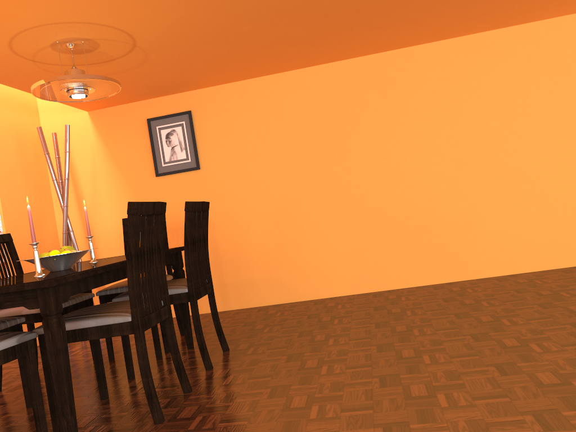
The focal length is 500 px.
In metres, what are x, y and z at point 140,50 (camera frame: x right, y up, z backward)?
(-0.84, 0.94, -2.84)

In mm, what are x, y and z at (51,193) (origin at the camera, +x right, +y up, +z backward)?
(-1915, 184, -4038)

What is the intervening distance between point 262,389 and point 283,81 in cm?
243

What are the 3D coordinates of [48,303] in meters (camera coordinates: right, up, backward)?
(-0.80, -0.29, -1.65)

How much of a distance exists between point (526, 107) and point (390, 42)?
3.44 ft

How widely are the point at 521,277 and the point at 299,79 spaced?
6.87 feet

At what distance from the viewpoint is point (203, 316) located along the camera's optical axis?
3.73 m

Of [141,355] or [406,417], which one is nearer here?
[406,417]

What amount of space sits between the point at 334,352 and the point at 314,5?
1.75 metres

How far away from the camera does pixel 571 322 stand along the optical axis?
7.27 ft

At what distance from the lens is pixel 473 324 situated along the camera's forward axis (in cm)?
242

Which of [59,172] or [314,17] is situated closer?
[314,17]

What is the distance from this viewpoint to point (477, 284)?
11.0ft

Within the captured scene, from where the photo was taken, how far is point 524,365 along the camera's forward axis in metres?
1.79

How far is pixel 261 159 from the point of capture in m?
3.77

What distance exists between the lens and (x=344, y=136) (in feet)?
12.0

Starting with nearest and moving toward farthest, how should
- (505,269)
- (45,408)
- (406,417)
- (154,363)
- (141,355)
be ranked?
1. (406,417)
2. (141,355)
3. (45,408)
4. (154,363)
5. (505,269)

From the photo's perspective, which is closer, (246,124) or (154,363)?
(154,363)

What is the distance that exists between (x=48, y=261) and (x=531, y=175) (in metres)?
3.07

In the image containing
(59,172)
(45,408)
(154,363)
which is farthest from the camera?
(59,172)

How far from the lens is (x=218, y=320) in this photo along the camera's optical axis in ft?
8.62

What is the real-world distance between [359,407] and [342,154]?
7.54 feet

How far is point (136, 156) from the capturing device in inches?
154
